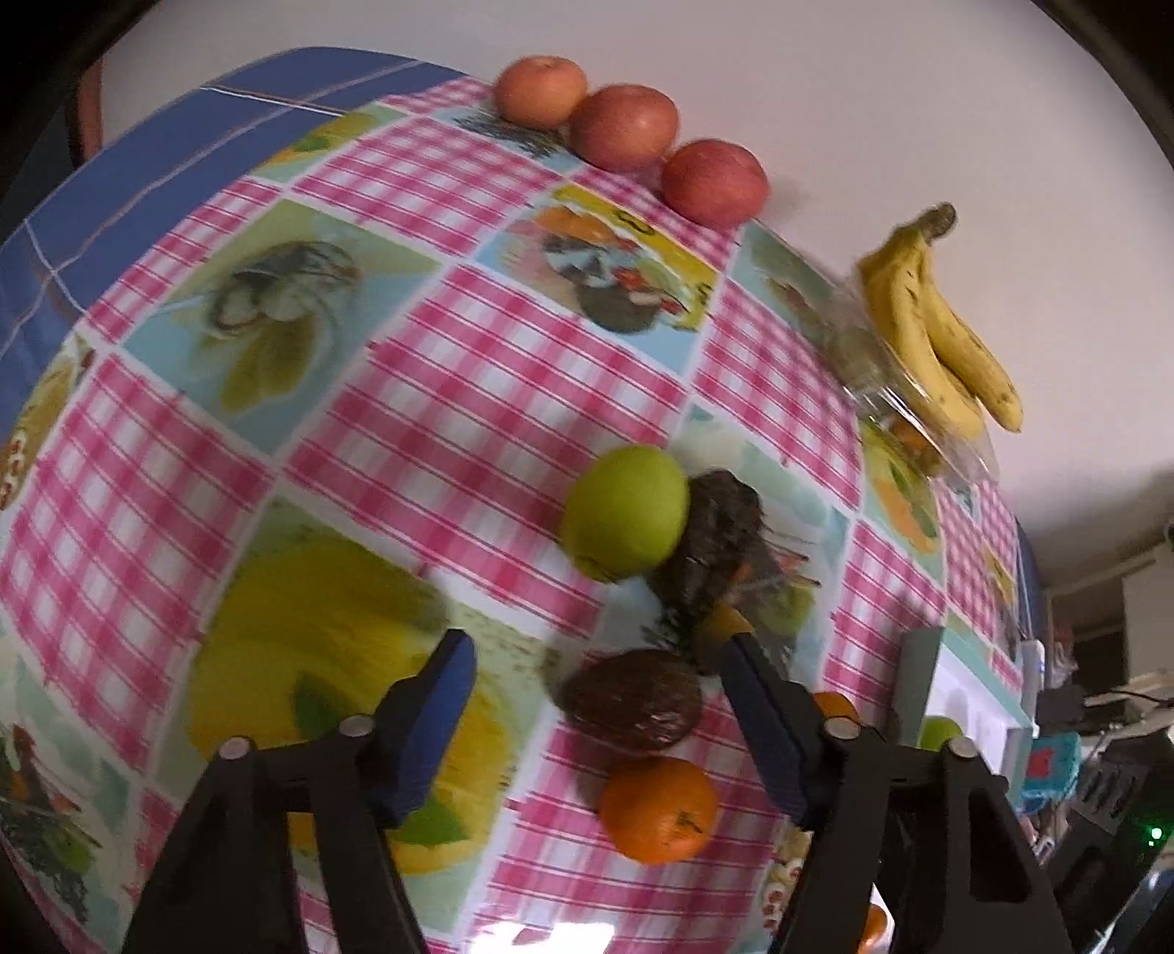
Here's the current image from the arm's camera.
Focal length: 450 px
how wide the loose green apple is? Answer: 0.039 meters
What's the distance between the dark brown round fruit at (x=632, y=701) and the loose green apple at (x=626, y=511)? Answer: 0.058 meters
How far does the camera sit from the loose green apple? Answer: 0.134 meters
